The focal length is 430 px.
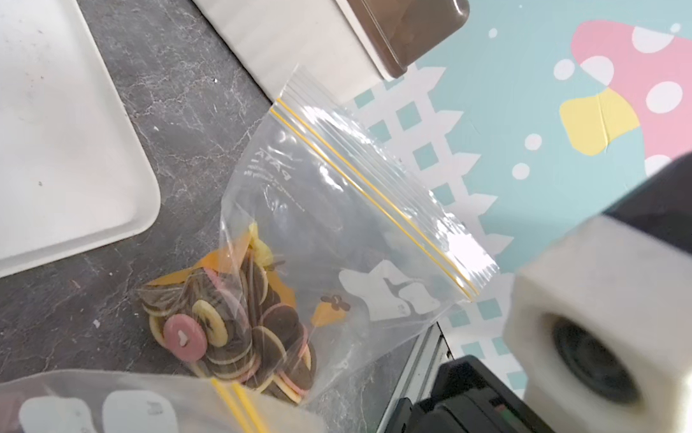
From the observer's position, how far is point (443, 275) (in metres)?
0.28

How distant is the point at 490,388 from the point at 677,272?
0.09 meters

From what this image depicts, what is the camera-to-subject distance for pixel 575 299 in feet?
0.26

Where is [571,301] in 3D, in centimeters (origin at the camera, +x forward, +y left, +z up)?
(7.8, -3.8, -1.4)

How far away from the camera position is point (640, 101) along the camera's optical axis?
1.845 ft

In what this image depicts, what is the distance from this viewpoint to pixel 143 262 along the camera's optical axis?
0.905 feet

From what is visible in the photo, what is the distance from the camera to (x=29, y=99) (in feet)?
0.81

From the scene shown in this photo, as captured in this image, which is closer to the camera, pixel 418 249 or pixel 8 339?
pixel 8 339

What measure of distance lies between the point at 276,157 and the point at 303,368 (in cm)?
14.4

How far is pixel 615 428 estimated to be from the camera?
0.08 m

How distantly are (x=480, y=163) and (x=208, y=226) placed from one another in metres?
0.42

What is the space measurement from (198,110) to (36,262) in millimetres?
210

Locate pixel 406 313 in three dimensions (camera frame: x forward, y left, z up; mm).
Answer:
(301, -41, -65)

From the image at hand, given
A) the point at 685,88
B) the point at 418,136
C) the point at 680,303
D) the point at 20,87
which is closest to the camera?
the point at 680,303

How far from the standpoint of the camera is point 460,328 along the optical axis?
701 millimetres

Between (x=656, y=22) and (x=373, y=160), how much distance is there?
0.47 m

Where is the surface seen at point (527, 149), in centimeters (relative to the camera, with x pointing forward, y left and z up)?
(61.3, -23.6, 7.8)

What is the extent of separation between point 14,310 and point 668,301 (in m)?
0.26

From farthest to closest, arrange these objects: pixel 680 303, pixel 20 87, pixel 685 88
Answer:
pixel 685 88 > pixel 20 87 > pixel 680 303

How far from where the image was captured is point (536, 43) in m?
0.59

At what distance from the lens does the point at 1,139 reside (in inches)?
8.79

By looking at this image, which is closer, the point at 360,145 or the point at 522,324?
the point at 522,324

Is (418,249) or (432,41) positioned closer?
(418,249)
